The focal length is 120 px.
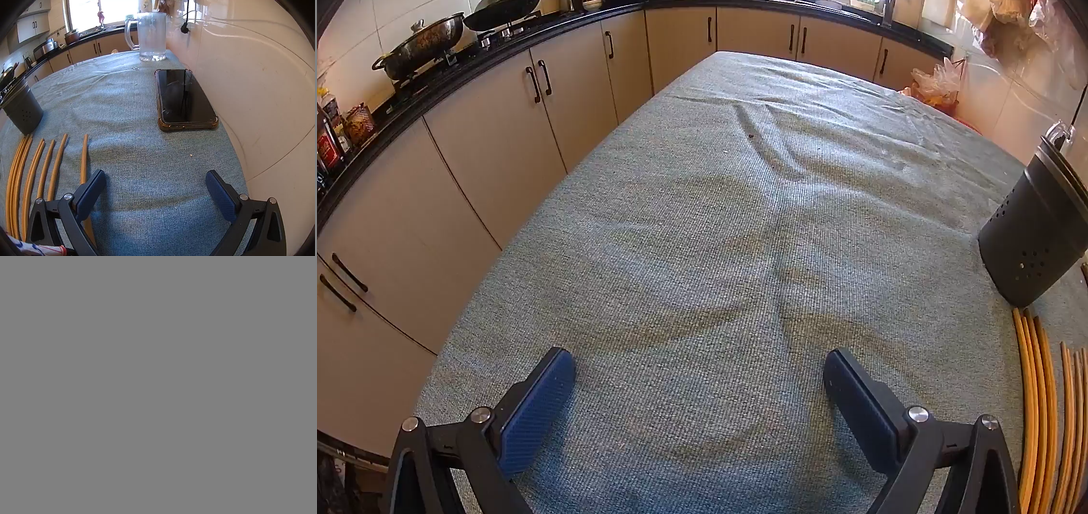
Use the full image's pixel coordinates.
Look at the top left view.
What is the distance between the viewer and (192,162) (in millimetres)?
130

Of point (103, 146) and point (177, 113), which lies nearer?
point (103, 146)

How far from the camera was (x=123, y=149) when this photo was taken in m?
0.141

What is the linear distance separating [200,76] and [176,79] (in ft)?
0.756

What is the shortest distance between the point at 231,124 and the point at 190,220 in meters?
0.260

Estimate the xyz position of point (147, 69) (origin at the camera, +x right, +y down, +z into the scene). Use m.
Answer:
(-0.019, -0.171, 0.274)

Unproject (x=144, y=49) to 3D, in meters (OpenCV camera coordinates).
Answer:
(-0.031, -0.258, 0.291)

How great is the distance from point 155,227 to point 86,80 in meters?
0.340

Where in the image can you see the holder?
[22,110]

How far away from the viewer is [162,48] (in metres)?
0.309

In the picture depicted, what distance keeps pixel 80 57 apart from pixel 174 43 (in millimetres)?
1176

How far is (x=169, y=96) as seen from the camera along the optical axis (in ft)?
0.608

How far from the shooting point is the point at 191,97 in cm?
18.5

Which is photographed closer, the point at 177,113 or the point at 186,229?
the point at 186,229

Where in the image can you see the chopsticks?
(45,167)

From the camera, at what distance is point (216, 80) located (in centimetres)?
29.3

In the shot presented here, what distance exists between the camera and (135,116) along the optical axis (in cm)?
17.3

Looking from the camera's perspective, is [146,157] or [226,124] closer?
[146,157]

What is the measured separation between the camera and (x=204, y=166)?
0.414ft
